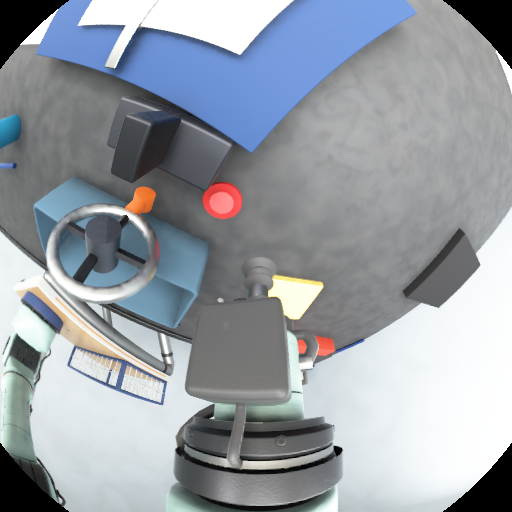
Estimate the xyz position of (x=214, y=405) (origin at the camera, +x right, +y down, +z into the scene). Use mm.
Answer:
(-19, 67, 66)

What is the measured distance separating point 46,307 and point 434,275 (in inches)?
42.40

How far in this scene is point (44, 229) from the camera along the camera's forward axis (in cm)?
18.5

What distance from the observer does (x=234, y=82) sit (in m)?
0.136

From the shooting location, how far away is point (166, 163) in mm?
190

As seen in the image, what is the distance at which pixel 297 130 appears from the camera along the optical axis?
208 millimetres

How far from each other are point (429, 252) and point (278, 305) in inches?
20.11

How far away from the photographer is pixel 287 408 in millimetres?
55

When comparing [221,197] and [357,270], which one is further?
[357,270]

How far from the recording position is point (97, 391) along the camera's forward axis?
0.919 m

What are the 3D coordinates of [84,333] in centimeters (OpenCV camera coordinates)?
(-50.7, 22.9, 36.9)

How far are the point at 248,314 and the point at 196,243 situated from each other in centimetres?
26.9

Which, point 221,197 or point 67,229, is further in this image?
point 221,197

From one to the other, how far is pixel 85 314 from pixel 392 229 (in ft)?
2.550

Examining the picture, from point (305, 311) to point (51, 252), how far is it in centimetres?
51.5

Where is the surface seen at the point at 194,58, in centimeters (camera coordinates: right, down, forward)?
(-6.3, -20.3, 11.3)

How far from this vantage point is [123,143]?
0.111m

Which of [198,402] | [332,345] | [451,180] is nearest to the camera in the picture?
[451,180]

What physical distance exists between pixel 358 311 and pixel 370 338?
95.5cm

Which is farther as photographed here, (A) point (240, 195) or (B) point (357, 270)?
(B) point (357, 270)

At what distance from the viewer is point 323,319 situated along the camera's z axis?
0.511 meters

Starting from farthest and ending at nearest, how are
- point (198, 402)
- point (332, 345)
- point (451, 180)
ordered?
point (198, 402) → point (332, 345) → point (451, 180)

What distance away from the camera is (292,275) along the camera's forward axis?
1.264 ft
